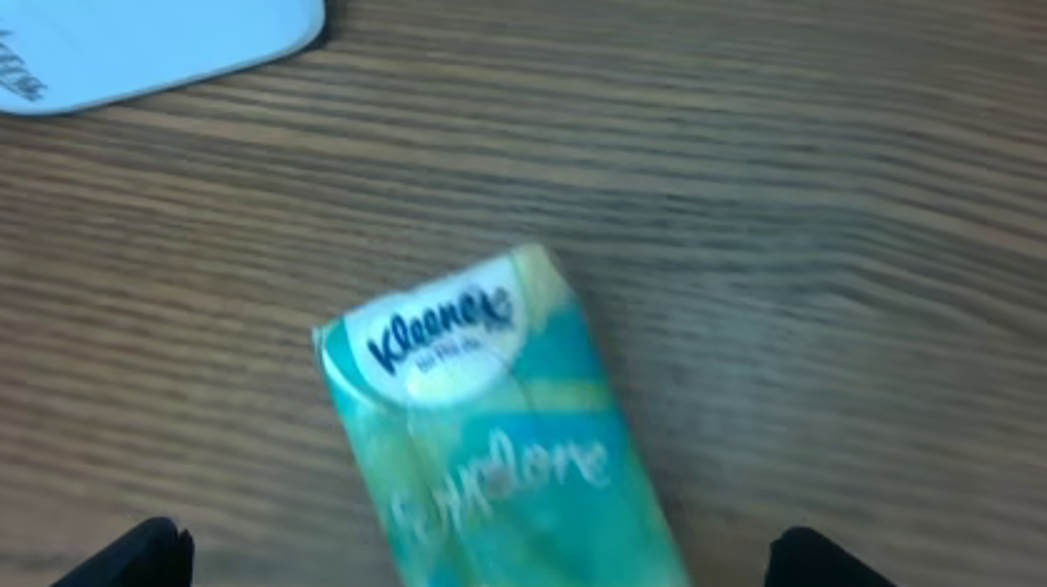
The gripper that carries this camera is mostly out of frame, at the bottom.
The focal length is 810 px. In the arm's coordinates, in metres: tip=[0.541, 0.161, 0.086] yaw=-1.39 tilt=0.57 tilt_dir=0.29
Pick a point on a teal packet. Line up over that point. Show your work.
Teal packet: pixel (511, 488)
Where the gripper would land: (521, 500)
Gap right in the image ≈ -0.002 m
Gap up in the image ≈ 0.001 m
Image right, in the arm's axes = (cos(yaw), sin(yaw)) = (cos(-1.39), sin(-1.39)) = (0.180, -0.984)
Image up, in the arm's axes = (-sin(yaw), cos(yaw)) = (0.984, 0.180)
Move = gap right · image right + gap up · image up = -0.002 · (0.180, -0.984) + 0.001 · (0.984, 0.180) = (0.001, 0.002) m
Target = tip + move = (0.541, 0.161) + (0.001, 0.002) = (0.542, 0.163) m
Distance to move = √(0.001² + 0.002²) = 0.002 m
Lined up before moving (within 0.02 m)? 0.002 < 0.02, so yes
